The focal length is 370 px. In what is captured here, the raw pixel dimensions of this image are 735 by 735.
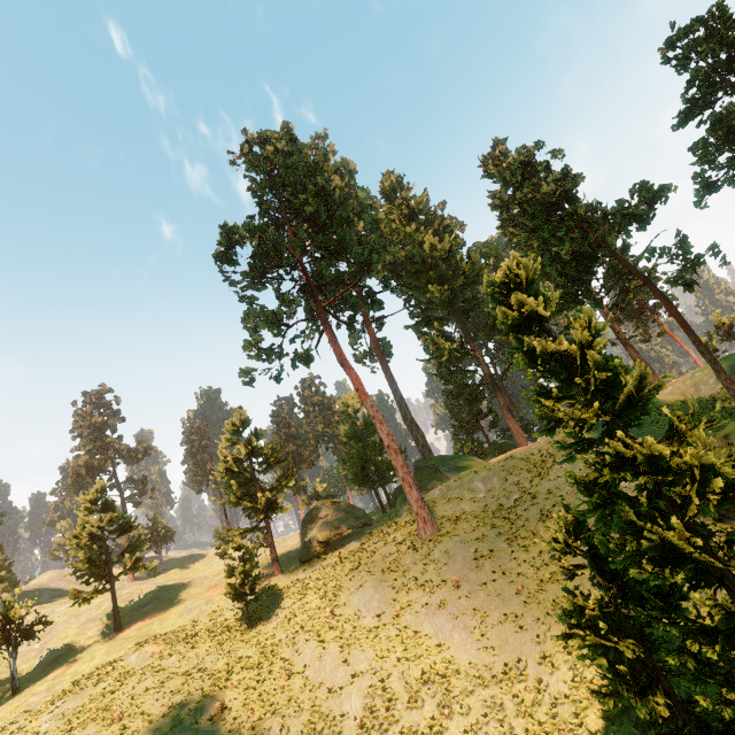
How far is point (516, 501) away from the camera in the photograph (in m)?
29.5

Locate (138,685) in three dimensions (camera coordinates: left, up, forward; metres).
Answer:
(14.53, -20.14, 23.31)

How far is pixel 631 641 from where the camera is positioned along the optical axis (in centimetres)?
1070

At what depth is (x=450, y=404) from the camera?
6350 centimetres

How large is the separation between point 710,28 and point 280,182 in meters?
36.2

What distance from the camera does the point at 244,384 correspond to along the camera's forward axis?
3234 cm

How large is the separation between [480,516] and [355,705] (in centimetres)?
1592

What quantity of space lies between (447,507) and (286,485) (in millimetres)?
16270

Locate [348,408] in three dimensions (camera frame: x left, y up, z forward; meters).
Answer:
(3.04, -6.54, 58.94)

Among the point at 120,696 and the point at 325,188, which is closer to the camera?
the point at 120,696

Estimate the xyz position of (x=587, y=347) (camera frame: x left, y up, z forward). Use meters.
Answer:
(-6.19, 0.57, 10.34)

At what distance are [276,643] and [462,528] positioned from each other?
49.6 ft

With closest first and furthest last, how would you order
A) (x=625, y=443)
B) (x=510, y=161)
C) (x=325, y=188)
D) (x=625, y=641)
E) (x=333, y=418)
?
(x=625, y=443) < (x=625, y=641) < (x=325, y=188) < (x=510, y=161) < (x=333, y=418)

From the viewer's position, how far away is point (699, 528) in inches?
375

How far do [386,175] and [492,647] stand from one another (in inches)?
2570

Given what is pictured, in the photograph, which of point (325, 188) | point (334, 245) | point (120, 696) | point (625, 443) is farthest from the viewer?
point (334, 245)

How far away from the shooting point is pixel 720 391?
28.4 meters

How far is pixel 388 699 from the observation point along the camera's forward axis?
17.8m

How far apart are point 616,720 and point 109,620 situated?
147 ft

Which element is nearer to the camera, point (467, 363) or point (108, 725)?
point (108, 725)

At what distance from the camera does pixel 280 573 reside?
113 feet

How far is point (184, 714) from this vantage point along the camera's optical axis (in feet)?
65.4

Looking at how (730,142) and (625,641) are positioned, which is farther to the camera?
(730,142)
